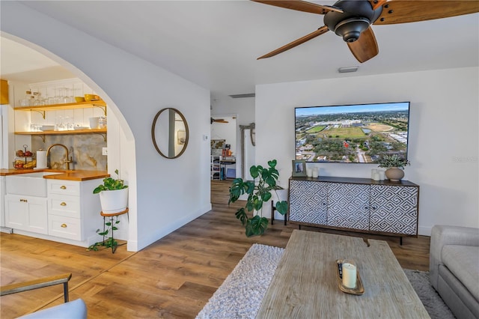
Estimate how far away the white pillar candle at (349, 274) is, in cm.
138.2
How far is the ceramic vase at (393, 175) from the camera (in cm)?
330.7
